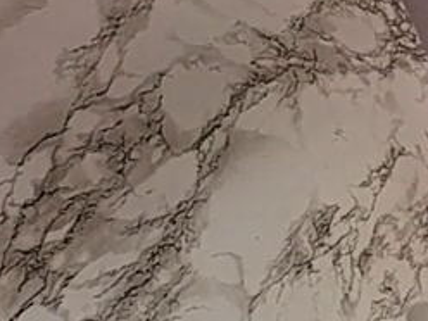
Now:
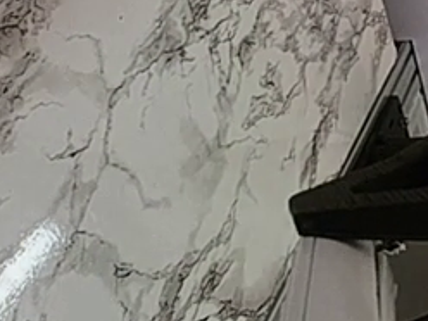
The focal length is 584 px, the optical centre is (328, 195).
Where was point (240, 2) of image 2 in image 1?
[358, 219]
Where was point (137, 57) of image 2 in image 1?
[271, 271]
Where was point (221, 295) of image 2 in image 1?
out of view
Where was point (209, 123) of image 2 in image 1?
out of view
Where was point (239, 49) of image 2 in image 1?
[358, 260]
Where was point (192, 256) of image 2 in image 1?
out of view
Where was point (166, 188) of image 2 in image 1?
out of view
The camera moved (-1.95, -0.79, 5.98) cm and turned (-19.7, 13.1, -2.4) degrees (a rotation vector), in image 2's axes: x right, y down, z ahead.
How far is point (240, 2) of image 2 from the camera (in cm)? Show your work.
Same point in image 1: (358, 219)
Lens distortion: too large to triangulate
Depth ≈ 40.2 cm
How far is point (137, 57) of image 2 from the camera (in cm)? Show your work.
Same point in image 1: (271, 271)
Lens distortion: too large to triangulate
Depth ≈ 30.9 cm
